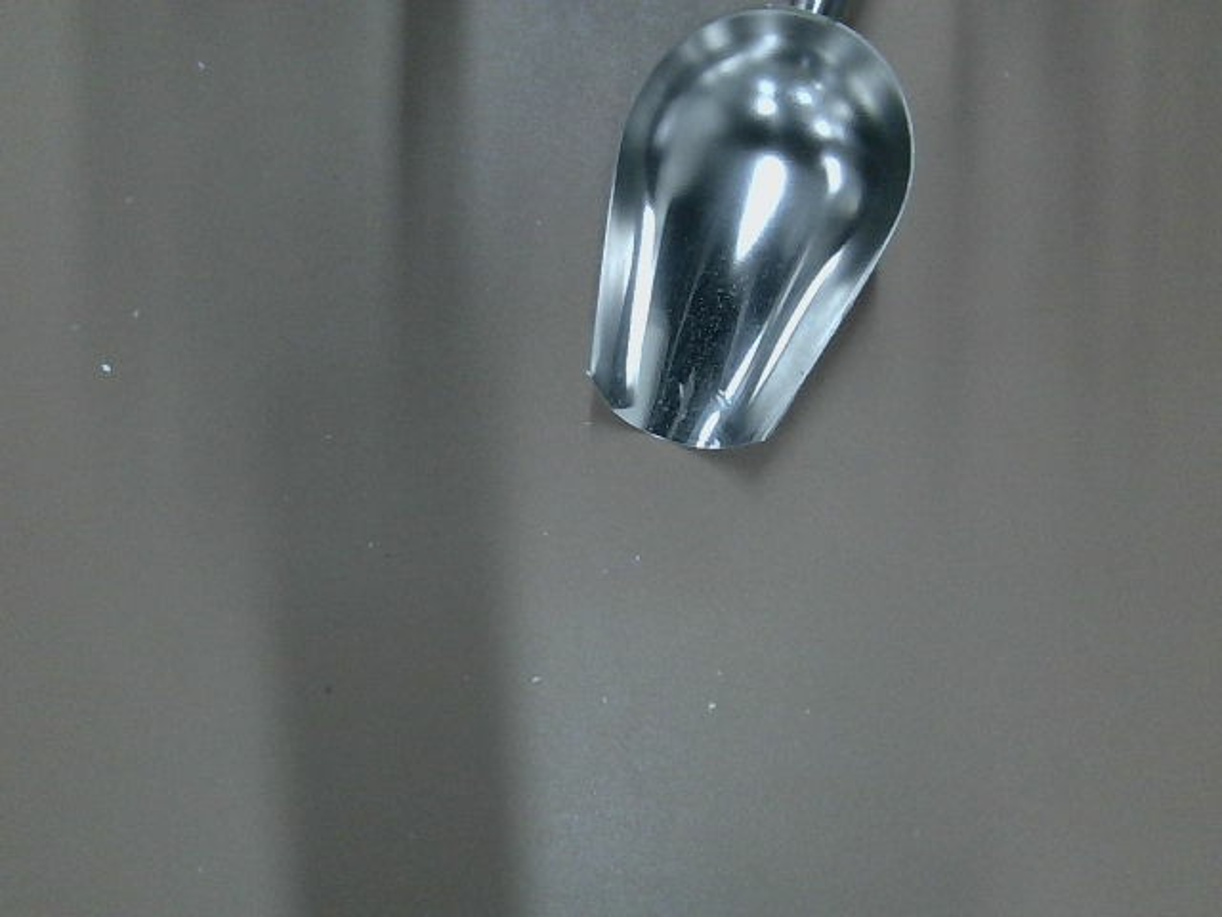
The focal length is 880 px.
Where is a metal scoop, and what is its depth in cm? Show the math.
Pixel: (766, 167)
Opposite edges: (614, 196), (884, 246)
Size in pixels = √((884 - 614)² + (246 - 196)²) = 275 px
Real size ≈ 9.6 cm
Distance from the camera = focal length · real size / size in pixels = 880 · 9.6 / 275 = 30.7 cm
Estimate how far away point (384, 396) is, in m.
0.330
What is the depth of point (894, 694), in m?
0.335
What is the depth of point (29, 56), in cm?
32.5
